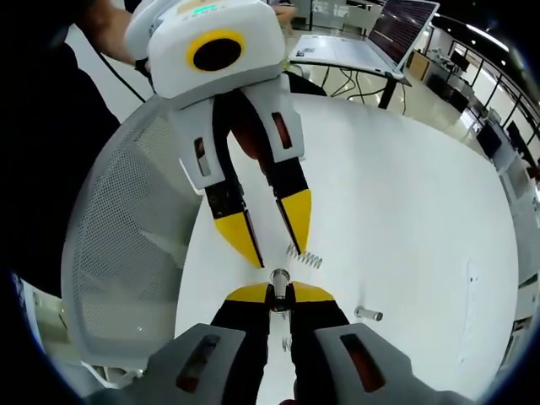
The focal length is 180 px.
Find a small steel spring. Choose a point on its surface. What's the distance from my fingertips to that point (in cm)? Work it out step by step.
Where the fingertips would meet: pixel (282, 287), depth ≈ 12.5 cm
Small steel spring: pixel (312, 261), depth ≈ 24.1 cm
Ahead = object depth - fingertip depth = 24.1 - 12.5 = 11.6 cm
Right of the fingertips ≈ 4.5 cm
Down from the fingertips ≈ 1.6 cm
Straight-line distance = √(ahead² + right² + down²) = √(11.6² + 4.5² + 1.6²) = 12.5 cm
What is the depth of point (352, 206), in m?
0.277
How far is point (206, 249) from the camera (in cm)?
25.1
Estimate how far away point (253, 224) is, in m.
0.267
